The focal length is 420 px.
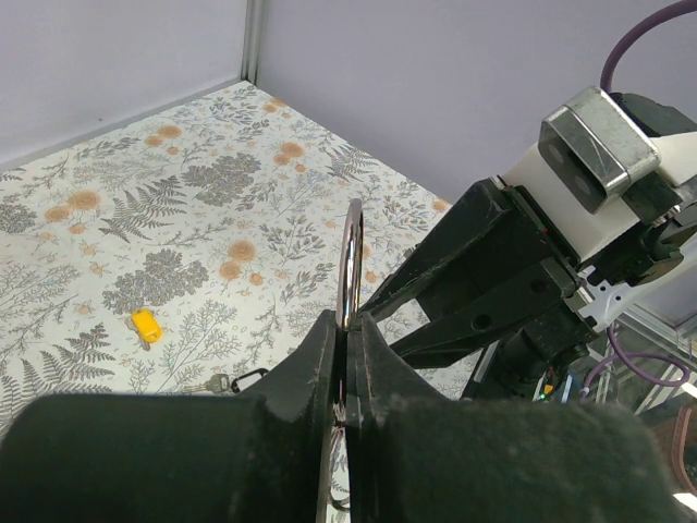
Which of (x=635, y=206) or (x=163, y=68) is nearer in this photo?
(x=635, y=206)

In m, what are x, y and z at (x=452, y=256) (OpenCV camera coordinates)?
(0.052, -0.005, 0.216)

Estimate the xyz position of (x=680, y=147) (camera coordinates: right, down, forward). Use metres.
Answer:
(0.130, -0.047, 0.165)

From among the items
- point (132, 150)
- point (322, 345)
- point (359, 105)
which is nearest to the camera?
point (322, 345)

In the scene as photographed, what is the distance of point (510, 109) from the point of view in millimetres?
731

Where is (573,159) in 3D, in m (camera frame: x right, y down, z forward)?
(0.093, -0.045, 0.175)

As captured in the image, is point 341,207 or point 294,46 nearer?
point 341,207

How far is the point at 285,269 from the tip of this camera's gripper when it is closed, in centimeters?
48.1

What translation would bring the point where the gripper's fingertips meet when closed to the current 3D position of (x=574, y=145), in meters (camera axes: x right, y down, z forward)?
(0.093, -0.068, 0.019)

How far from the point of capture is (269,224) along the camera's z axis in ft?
2.202

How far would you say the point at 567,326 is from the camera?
0.497m

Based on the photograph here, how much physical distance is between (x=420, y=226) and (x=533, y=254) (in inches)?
22.45

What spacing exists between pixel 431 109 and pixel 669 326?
59.9 cm

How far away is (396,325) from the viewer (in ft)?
1.996

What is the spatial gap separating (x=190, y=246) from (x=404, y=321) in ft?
1.071

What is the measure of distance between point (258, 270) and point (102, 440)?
0.587 metres

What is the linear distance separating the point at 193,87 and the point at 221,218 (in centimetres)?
38.3

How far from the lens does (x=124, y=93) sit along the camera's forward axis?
737mm

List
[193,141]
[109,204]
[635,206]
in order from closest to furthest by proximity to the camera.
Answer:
1. [635,206]
2. [109,204]
3. [193,141]

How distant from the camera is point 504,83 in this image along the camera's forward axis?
0.712 metres

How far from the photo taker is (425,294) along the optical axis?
248 millimetres

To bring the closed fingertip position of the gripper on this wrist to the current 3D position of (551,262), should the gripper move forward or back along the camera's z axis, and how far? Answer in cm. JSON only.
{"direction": "forward", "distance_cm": 4.8}

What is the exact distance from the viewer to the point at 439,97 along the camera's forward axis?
0.782 metres

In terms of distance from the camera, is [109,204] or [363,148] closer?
[109,204]

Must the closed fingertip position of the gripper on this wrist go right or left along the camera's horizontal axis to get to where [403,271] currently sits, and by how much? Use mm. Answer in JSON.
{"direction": "right", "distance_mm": 32}

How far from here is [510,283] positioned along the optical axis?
203mm

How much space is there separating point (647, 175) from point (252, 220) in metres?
0.571
